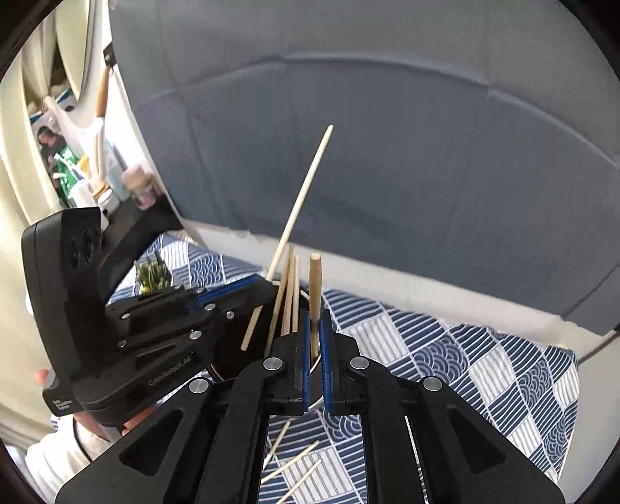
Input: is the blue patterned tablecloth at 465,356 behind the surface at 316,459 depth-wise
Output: Yes.
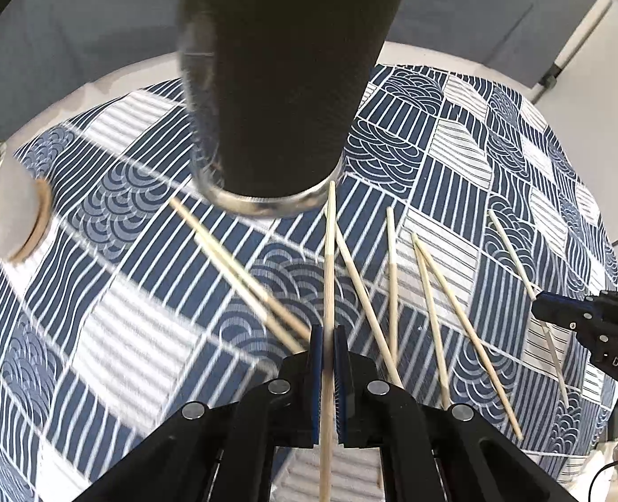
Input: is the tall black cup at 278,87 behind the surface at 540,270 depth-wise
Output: No.
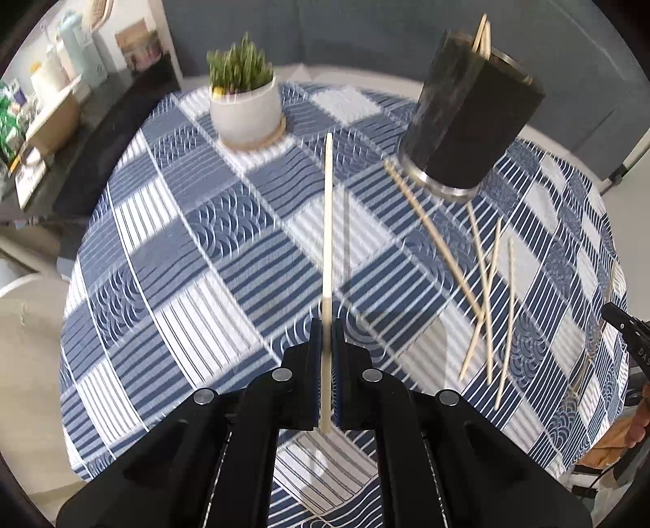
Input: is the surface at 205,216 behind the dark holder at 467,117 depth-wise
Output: Yes.
